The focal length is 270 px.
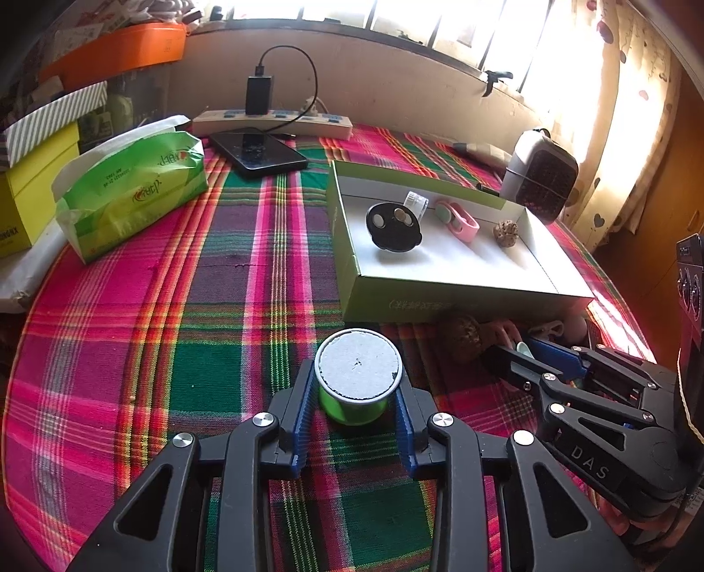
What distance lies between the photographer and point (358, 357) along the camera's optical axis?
0.343 ft

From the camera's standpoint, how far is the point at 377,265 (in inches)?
7.32

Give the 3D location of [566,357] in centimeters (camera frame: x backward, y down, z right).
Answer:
(-12.6, 3.6, 13.3)

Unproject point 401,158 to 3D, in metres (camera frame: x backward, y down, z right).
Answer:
(-0.367, -0.213, 0.075)

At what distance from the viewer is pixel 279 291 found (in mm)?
155

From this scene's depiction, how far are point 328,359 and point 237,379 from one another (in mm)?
49

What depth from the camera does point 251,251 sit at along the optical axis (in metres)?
0.171

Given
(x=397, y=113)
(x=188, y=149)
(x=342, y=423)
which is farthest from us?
(x=397, y=113)

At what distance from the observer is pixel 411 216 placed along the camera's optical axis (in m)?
0.196

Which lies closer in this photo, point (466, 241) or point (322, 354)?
point (322, 354)

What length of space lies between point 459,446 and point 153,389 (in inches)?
5.18

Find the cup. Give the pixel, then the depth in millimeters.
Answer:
[357, 379], 98 millimeters

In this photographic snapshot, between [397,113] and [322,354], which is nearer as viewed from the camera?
[322,354]

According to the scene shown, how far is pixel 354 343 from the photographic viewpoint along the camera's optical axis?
0.109 m

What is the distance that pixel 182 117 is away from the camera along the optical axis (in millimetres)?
150

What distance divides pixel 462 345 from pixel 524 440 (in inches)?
3.00

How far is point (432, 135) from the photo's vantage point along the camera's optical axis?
53.2 cm

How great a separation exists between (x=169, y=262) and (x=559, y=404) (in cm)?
23.0
